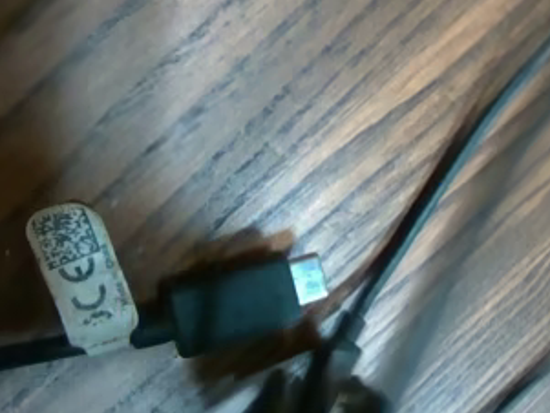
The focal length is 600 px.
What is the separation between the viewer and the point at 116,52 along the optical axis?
0.274 feet

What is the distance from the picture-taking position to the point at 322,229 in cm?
11.2

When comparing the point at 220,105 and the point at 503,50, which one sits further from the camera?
the point at 503,50

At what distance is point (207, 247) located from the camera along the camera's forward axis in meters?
0.102

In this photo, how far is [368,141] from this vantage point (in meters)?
0.109

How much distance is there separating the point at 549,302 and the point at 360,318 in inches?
2.62

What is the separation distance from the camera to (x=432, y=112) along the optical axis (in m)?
0.113

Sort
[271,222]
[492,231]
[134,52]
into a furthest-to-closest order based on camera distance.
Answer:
[492,231] > [271,222] > [134,52]

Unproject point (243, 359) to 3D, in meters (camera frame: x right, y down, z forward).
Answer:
(-0.006, 0.029, 0.115)

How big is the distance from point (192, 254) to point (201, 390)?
0.029 meters

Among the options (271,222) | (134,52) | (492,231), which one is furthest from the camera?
(492,231)

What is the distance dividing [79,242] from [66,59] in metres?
0.027

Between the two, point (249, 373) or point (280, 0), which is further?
point (249, 373)

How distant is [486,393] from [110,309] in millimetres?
113

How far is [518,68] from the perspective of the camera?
11.9 cm

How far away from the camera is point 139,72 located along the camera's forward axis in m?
0.086

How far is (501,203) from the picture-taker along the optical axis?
5.22 inches

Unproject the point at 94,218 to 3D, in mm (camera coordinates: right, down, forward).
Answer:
(-27, 2, 91)

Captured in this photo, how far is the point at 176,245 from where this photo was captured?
0.099 m

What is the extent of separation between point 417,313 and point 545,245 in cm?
4.1

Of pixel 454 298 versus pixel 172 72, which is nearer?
pixel 172 72

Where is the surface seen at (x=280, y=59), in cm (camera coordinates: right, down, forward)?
(0.1, -2.4, 9.5)
